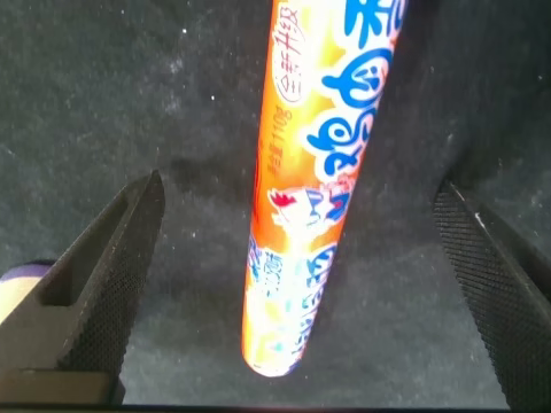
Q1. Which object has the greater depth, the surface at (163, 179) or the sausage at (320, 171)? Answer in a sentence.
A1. The surface at (163, 179) is farther.

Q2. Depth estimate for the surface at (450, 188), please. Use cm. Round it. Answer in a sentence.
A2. The surface at (450, 188) sits about 11 cm away.

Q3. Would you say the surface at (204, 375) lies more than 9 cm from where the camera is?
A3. yes

